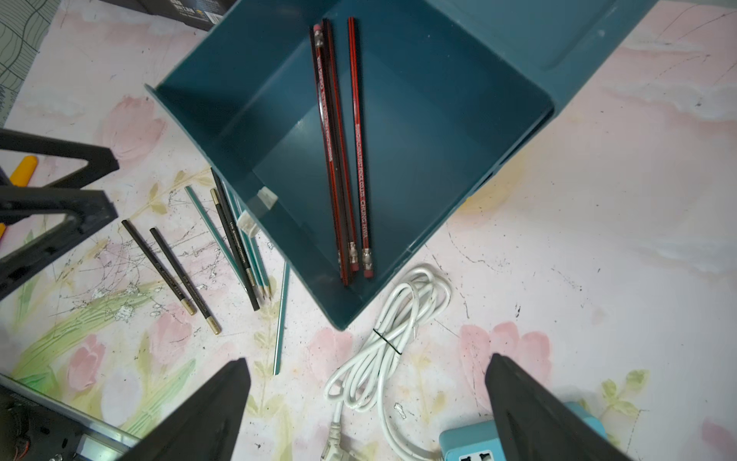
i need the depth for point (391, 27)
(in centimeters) Roughly 21 cm from the viewpoint.
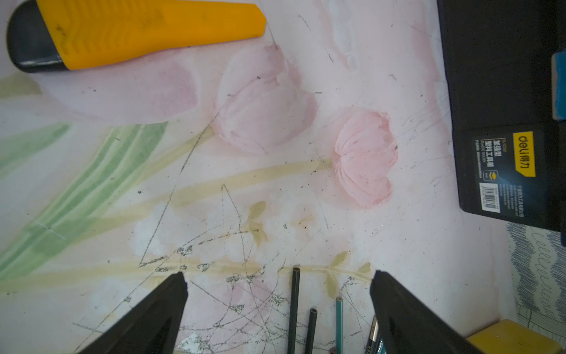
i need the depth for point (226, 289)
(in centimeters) Roughly 17 cm from the viewpoint.
